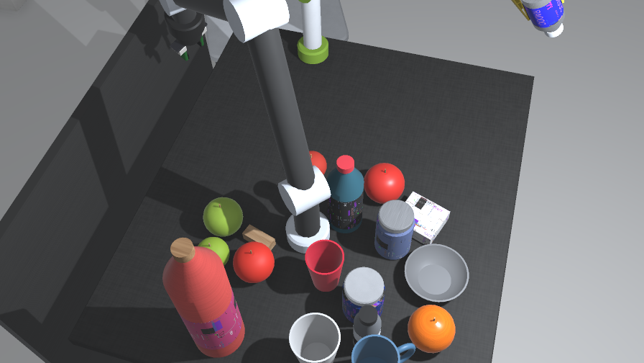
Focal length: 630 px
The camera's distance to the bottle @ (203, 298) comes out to 878 millimeters.
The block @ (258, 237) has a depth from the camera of 1173 millimeters.
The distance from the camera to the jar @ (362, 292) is 1027 millimeters.
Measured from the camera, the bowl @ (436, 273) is 1141 millimeters away.
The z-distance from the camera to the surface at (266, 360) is 1063 millimeters.
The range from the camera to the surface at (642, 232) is 2052 millimeters.
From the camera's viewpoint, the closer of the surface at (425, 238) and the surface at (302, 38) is the surface at (425, 238).
